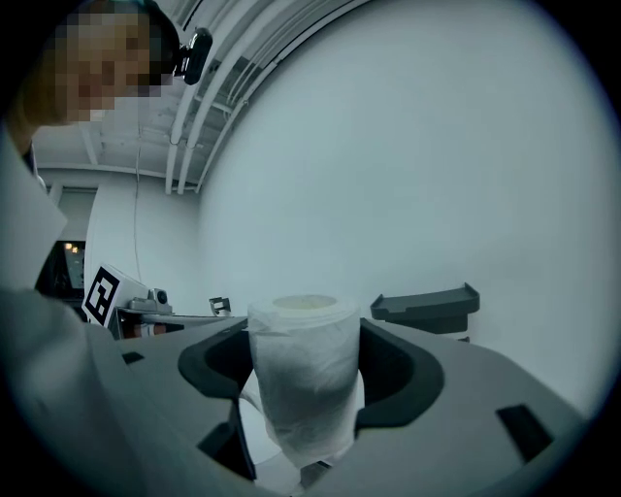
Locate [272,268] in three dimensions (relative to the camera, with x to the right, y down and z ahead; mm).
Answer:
(-149, 91, 564)

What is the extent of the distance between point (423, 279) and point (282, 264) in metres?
0.43

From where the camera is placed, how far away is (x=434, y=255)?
236 mm

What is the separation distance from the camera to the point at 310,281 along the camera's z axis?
1.427 ft

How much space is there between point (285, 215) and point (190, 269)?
1964 millimetres

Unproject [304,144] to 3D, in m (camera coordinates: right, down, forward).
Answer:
(-0.021, -0.375, 0.479)

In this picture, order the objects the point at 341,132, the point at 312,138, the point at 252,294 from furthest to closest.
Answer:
the point at 252,294, the point at 312,138, the point at 341,132

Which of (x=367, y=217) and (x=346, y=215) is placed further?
(x=346, y=215)

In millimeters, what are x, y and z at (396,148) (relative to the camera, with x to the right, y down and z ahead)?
(207, -232, 281)

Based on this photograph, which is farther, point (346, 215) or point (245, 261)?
point (245, 261)

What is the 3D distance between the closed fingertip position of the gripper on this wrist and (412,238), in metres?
0.28

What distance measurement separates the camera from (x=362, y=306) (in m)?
0.33

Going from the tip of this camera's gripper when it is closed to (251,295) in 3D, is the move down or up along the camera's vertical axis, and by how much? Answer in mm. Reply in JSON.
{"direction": "down", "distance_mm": 196}

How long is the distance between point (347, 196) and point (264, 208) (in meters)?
0.40

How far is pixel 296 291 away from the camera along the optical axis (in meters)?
0.47

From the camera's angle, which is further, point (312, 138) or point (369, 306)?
point (312, 138)

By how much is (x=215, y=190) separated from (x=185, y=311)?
1546 millimetres

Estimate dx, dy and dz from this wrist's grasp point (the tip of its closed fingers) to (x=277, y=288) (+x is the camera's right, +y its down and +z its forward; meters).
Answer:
(-0.114, 0.112, 0.431)

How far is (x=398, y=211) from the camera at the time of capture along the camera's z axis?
0.28 m

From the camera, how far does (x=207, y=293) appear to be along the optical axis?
1392mm

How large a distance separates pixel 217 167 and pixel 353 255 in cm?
170.8

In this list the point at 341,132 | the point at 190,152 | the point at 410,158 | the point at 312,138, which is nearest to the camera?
the point at 410,158

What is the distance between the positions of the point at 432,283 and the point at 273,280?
508 millimetres

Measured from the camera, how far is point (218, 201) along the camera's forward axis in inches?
44.67

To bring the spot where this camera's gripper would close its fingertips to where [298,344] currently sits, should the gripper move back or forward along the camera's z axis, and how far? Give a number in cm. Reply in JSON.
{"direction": "back", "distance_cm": 4.0}

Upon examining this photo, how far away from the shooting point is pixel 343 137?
0.37 m

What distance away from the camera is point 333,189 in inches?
15.53
